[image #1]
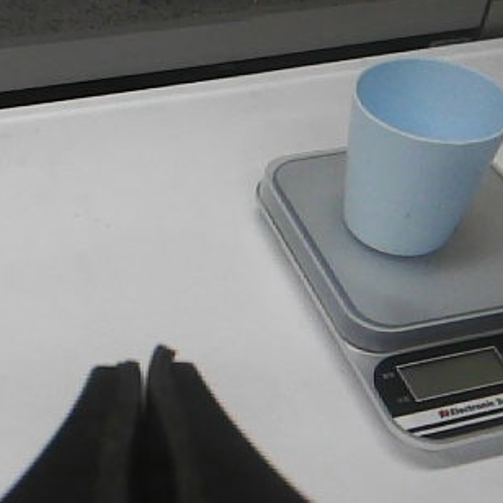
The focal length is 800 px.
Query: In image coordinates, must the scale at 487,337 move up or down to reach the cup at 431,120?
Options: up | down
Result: up
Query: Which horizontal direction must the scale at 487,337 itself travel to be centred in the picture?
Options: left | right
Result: left
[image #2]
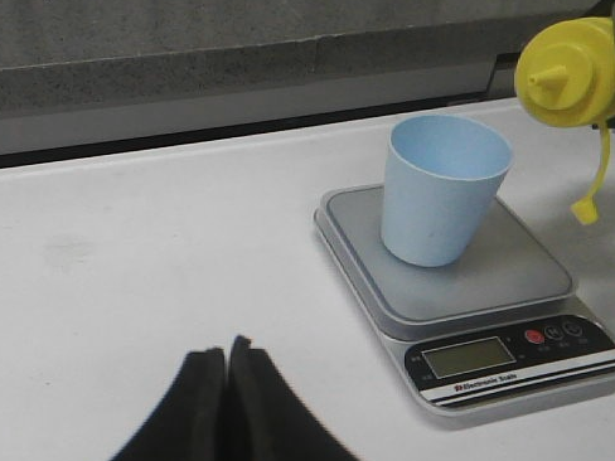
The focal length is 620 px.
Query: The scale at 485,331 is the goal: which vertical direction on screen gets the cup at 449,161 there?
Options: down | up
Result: down
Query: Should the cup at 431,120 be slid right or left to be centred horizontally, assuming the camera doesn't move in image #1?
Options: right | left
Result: left
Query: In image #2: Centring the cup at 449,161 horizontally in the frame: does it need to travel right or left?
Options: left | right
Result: left
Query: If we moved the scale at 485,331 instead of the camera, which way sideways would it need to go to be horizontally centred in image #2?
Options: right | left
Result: left
